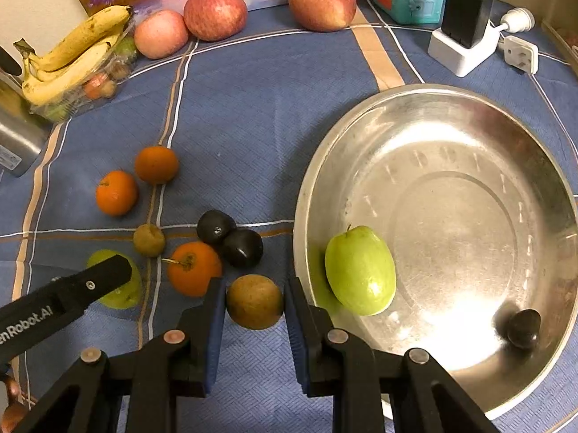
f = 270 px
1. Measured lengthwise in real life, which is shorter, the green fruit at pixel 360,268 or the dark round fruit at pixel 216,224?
dark round fruit
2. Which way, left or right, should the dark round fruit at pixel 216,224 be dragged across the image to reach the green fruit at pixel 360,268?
right
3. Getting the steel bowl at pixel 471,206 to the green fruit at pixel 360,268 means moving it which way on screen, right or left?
left
